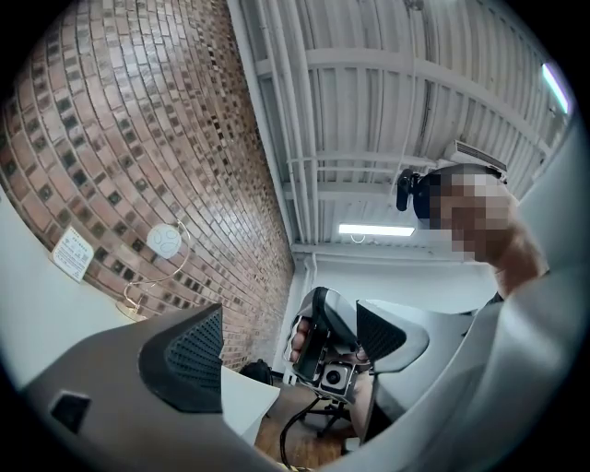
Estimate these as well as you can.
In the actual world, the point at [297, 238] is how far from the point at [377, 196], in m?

~1.83m

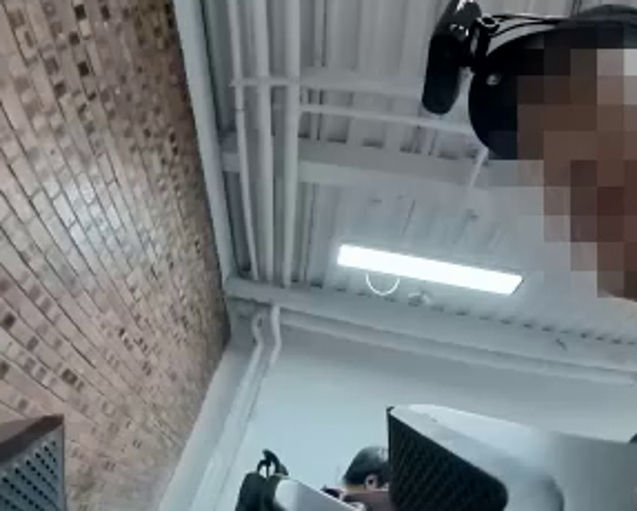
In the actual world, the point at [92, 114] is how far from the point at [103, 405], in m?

~1.25m

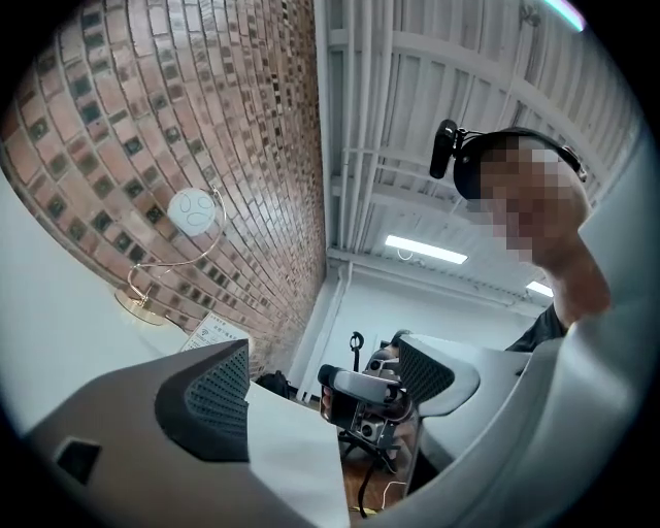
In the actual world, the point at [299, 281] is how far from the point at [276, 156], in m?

~1.28m

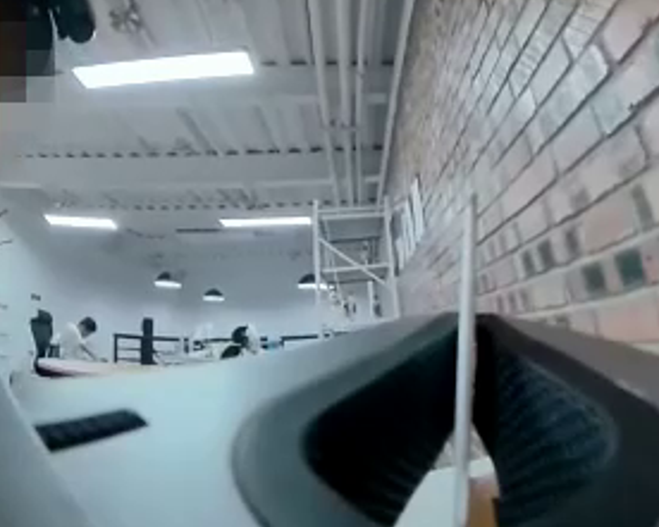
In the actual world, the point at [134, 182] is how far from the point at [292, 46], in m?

~2.92m

